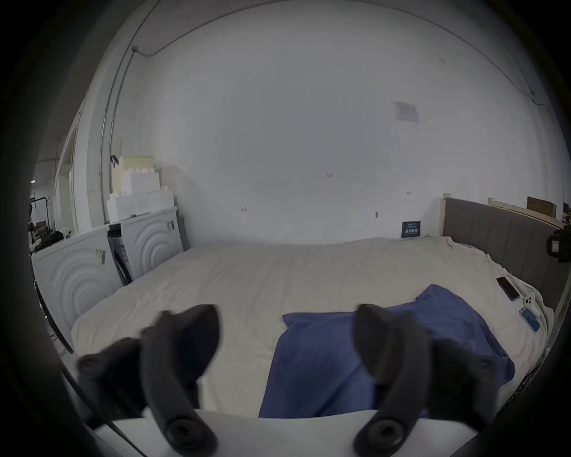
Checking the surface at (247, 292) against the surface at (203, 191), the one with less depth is the surface at (247, 292).
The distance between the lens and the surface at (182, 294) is 59.7 centimetres.
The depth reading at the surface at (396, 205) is 105.6 centimetres.
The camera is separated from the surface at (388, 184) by 103.3 centimetres.
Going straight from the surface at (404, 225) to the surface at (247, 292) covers 117.6 centimetres.
